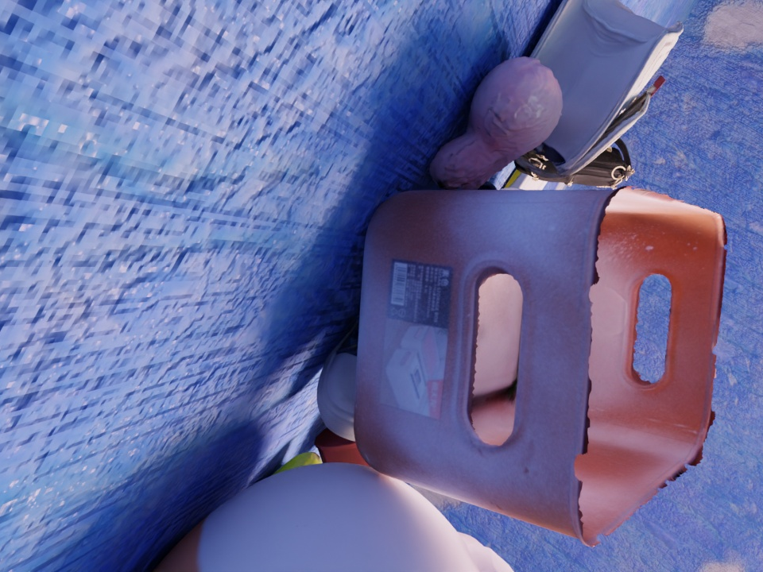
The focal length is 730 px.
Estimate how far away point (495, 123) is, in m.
0.46
